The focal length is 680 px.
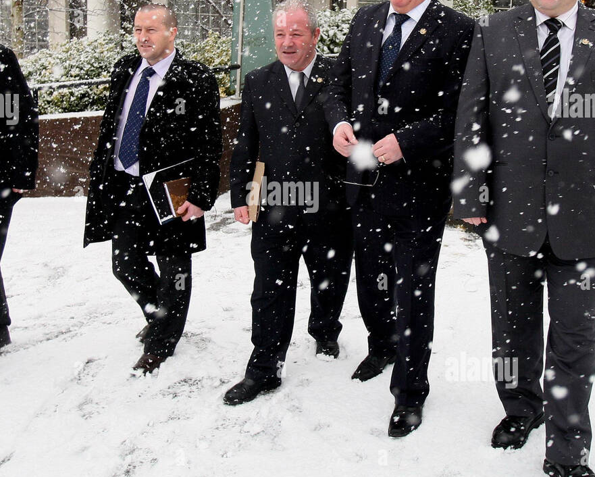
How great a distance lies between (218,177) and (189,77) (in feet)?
2.07

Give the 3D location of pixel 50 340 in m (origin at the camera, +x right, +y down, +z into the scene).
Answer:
(-1.67, 0.69, 4.54)

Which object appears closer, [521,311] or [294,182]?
[521,311]

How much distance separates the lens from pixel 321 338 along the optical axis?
4.31 meters

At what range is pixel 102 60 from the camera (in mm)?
10858

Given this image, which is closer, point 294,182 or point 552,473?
point 552,473

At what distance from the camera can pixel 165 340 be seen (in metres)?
4.17

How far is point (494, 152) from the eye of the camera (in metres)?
3.01

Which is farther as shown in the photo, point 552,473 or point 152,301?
point 152,301

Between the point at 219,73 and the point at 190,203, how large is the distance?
24.0 feet

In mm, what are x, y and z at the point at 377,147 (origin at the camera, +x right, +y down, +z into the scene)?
(374, -423, 3156)

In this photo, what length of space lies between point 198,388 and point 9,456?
41.7 inches

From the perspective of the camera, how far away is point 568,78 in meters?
2.82

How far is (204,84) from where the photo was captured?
4097mm

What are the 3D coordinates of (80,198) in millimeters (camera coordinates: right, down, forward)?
(-2864, -520, 8843)

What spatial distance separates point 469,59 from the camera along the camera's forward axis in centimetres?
305

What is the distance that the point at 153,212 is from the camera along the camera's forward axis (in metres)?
4.10

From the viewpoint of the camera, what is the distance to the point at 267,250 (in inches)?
147

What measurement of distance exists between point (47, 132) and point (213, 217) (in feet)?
8.67

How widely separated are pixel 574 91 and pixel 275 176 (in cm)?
161

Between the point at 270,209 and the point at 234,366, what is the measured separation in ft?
3.49
